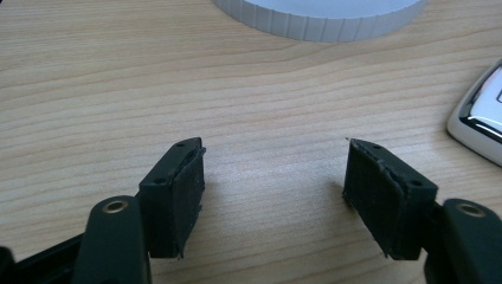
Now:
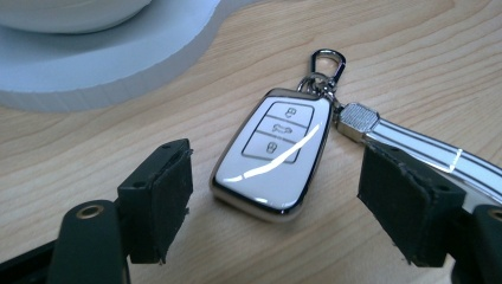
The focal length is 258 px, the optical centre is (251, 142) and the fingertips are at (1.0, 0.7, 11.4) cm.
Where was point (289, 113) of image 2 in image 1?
out of view
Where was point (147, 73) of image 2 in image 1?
[381, 19]
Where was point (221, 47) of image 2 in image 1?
[434, 14]
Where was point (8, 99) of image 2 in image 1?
[259, 19]
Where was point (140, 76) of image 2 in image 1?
[376, 19]
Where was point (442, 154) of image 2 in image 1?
out of view
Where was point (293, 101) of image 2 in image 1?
out of view
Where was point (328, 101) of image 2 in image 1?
out of view
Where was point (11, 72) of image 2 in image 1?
out of view
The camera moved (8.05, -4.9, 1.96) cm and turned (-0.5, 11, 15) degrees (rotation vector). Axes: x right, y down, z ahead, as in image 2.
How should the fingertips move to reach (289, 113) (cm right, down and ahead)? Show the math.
Same point in image 1: out of view, so can't triangulate
Depth ≈ 12.2 cm
Right of the camera = (x − centre x) × depth / focal length = (289 − 251) × 12.2 / 258 = 1.8 cm
Down from the camera = (y − centre y) × depth / focal length = (113 − 142) × 12.2 / 258 = -1.4 cm
Offset = (right, down, depth) − fingertips = (1.8, -1.4, 12.2) − (1.0, 0.7, 11.4) = (0.8, -2.1, 0.8) cm
If I closed now, would that point be between the fingertips? maybe
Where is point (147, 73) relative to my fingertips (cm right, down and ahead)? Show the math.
Same point in image 1: (381, 19)
Lens distortion: small
With the camera's turn undone = (381, 19) rotated by (0.5, -11, -15) degrees = (291, 2)
Disparity in x = 291 − 147 = 144 px
Pixels from centre = 291 − 251 = 40 px
Depth = (focal length × move right − pixels from centre × move ahead) / disparity = (258 × 8.05 − 40 × 1.96) / 144 = (2076.9 − 78.4) / 144 = 1998.5 / 144 = 13.9 cm
Right of the camera = (x − centre x) × depth / focal length = (147 − 251) × 13.9 / 258 = -5.6 cm
Down from the camera = (y − centre y) × depth / focal length = (73 − 142) × 13.9 / 258 = -3.7 cm
Offset = (right, down, depth) − fingertips = (-5.6, -3.7, 13.9) − (1.0, 0.7, 11.4) = (-6.6, -4.4, 2.5) cm
If I closed now, would that point be between the fingertips? no
